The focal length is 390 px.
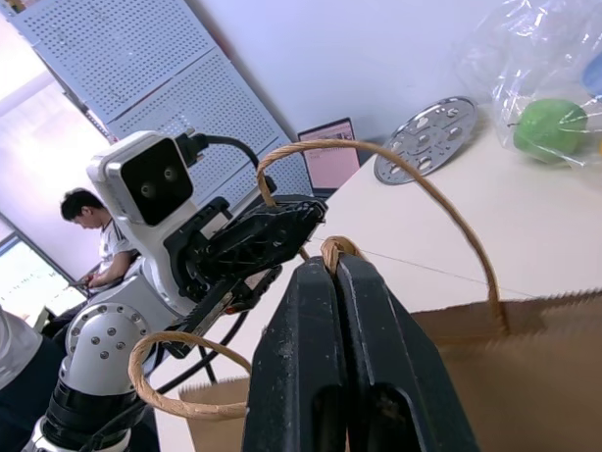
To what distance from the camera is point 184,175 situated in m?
0.22

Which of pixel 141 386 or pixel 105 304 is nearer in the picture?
pixel 141 386

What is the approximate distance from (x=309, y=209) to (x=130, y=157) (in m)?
0.10

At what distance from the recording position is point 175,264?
0.704ft

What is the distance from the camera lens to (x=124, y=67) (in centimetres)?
104.4

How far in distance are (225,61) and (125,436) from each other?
43.12 inches

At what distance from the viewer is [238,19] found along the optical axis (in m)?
1.04

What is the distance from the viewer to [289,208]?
177mm

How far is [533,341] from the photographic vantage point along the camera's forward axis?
101mm

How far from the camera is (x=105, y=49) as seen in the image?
3.360 ft

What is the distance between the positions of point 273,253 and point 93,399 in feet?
0.57

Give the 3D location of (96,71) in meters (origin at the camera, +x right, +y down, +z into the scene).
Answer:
(-0.552, -0.419, 1.023)

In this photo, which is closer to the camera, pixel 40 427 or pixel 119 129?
pixel 40 427

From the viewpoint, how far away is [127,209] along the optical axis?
20.3cm

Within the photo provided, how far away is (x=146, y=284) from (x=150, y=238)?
0.158 feet

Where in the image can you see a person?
(87,212)

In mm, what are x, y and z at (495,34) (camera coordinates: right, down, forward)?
(235, -231, 468)

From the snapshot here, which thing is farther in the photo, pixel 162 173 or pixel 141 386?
pixel 162 173
